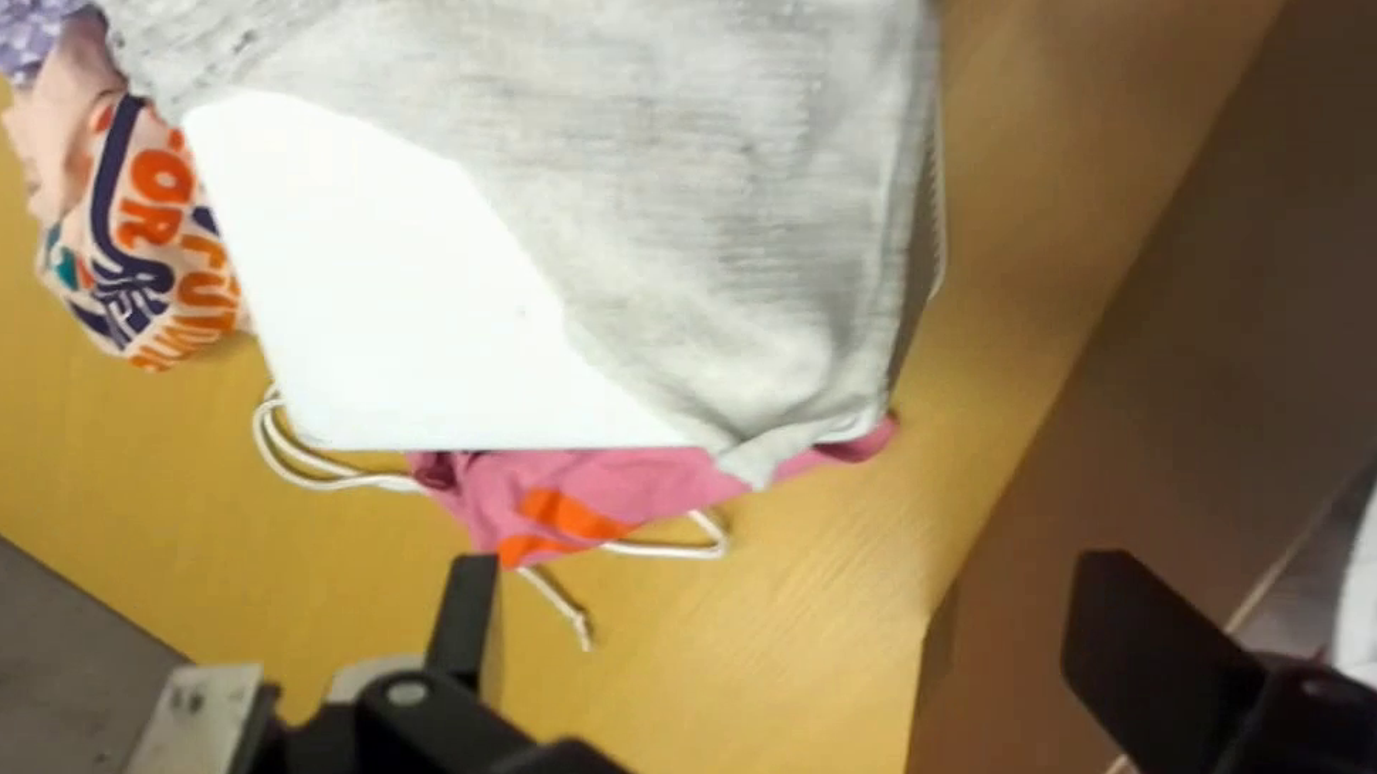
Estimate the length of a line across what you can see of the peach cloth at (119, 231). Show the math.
True size ≈ 18.0 cm
Opposite edges: (51, 52), (170, 365)
Apparent size = √((170 − 51)² + (365 − 52)²) = 335 px
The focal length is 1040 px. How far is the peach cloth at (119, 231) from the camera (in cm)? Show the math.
Distance = focal length × true size ÷ apparent size = 1040 × 18.0 ÷ 335 = 55.9 cm
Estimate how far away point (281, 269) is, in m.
0.434
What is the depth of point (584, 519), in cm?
60.1
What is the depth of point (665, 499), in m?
0.575
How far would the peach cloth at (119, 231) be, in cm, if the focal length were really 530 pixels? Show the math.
Distance = focal length × true size ÷ apparent size = 530 × 18.0 ÷ 335 = 28.5 cm
